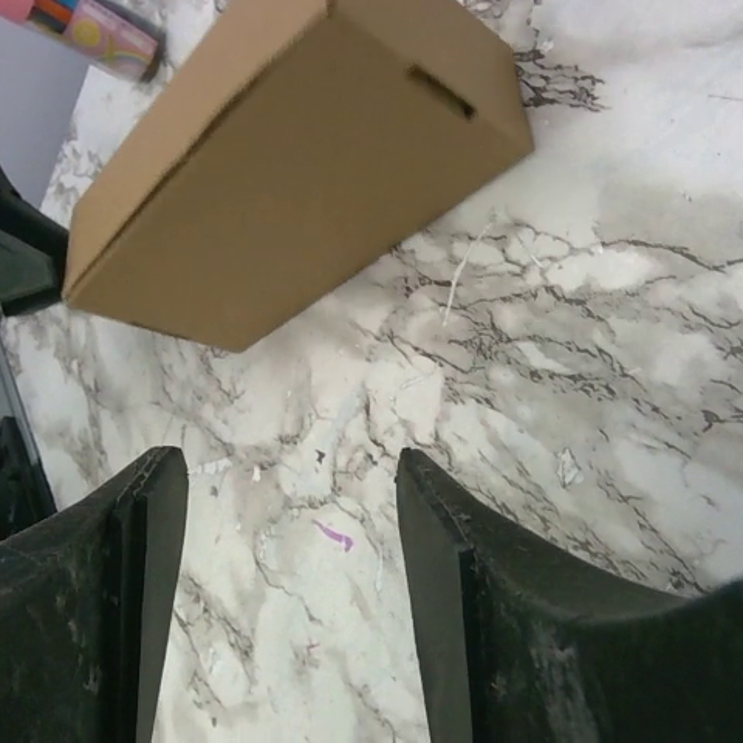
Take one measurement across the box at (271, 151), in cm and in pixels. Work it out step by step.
True size ≈ 10.7 cm
Edge pixels: (198, 46), (355, 272)
Apparent size = √((355 - 198)² + (272 - 46)²) = 275 px
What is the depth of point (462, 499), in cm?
10.7
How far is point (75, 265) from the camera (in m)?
0.273
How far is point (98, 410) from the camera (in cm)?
48.0
